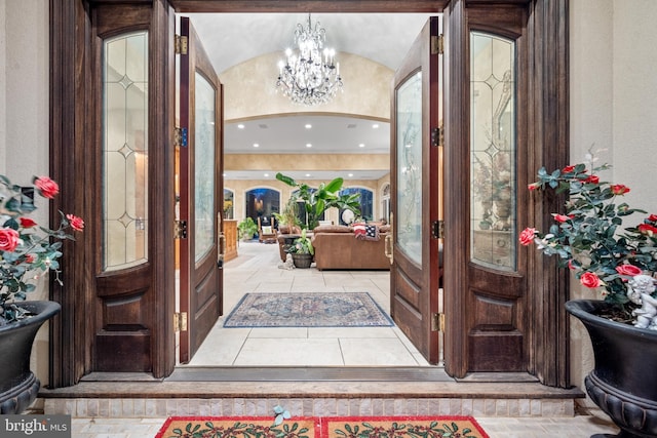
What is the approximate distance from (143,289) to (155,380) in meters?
0.50

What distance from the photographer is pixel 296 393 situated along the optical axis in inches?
67.1

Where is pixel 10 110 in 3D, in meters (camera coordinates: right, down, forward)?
(-1.63, -0.56, 1.67)

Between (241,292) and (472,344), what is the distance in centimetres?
297

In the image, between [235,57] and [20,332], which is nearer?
[20,332]

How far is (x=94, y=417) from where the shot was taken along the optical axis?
1677 mm

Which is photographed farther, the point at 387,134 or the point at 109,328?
the point at 387,134

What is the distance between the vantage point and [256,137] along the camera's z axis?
8.92 m

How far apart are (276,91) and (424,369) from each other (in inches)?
194

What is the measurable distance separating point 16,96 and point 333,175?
1212 centimetres

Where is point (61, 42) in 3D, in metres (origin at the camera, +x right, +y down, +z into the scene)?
(-1.40, -0.92, 1.70)

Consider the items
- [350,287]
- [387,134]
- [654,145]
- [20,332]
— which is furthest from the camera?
[387,134]

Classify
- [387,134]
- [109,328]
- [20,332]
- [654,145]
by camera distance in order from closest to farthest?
[20,332] < [654,145] < [109,328] < [387,134]

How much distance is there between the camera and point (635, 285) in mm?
1227

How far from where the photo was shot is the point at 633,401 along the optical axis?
125 centimetres

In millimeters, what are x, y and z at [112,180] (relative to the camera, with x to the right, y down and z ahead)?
(-1253, -226, 1882)

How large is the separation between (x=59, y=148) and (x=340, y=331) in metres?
2.21

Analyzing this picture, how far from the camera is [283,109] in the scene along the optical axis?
5.54 meters

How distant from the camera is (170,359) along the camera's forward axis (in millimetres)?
1844

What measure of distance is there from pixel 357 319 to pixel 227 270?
12.0 ft

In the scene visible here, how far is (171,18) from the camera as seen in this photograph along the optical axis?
1.88 metres

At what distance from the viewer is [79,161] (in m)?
1.73

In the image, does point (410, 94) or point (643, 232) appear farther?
point (410, 94)
